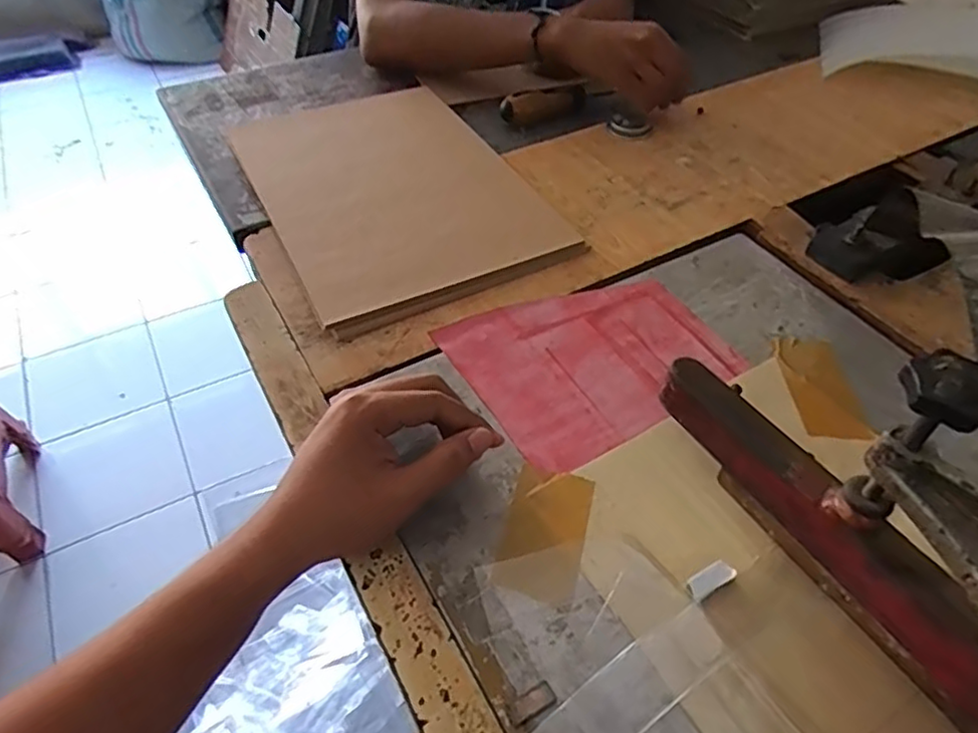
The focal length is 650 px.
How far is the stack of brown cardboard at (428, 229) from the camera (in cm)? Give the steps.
Opposite edges: (318, 323), (574, 229)
True size ≈ 26.2 cm
Apparent size = √((574 - 318)² + (323 - 229)²) = 273 px
Depth = focal length · true size / apparent size = 650 · 26.2 / 273 = 62.4 cm
